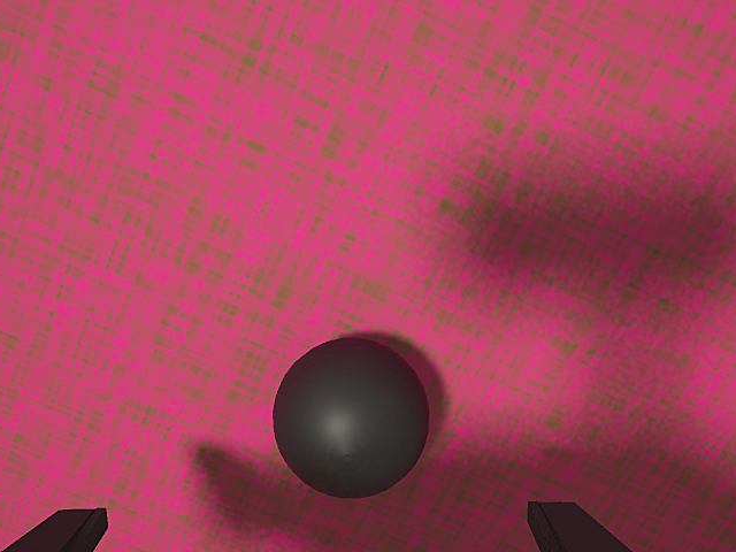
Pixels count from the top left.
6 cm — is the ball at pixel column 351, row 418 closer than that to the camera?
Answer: No
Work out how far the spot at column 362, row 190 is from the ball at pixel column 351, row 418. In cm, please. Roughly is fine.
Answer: roughly 6 cm
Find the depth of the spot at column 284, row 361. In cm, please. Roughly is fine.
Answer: Somewhere near 18 cm.
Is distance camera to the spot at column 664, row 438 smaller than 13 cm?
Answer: No
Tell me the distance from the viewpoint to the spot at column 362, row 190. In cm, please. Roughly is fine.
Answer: 17 cm from the camera.
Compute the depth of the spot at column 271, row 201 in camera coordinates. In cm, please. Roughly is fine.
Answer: That's 17 cm.
